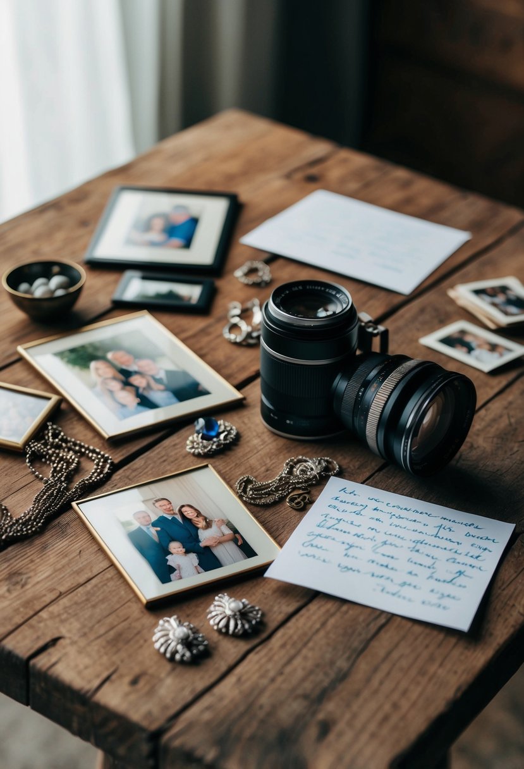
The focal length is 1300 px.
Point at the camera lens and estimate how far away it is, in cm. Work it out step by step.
Pixel: (305, 356)
Endpoints: (294, 436), (314, 281)
Apparent size = sqrt((314 - 294)^2 + (436 - 281)^2) = 156 px
Real size: about 10.6 cm
Depth = focal length * real size / apparent size = 1300 * 10.6 / 156 = 88.3 cm
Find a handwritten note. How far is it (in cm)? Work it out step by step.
Pixel: (393, 554)
Endpoints: (289, 537), (492, 570)
Apparent size = sqrt((492 - 289)^2 + (570 - 537)^2) = 206 px
Real size: about 13.0 cm
Depth = focal length * real size / apparent size = 1300 * 13.0 / 206 = 82.0 cm
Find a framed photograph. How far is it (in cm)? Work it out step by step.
Pixel: (130, 374)
Endpoints: (19, 351), (242, 398)
Apparent size = sqrt((242 - 19)^2 + (398 - 351)^2) = 228 px
Real size: about 16.7 cm
Depth = focal length * real size / apparent size = 1300 * 16.7 / 228 = 95.2 cm
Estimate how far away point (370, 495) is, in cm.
86.4
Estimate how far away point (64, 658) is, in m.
0.760
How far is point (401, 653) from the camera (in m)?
0.766
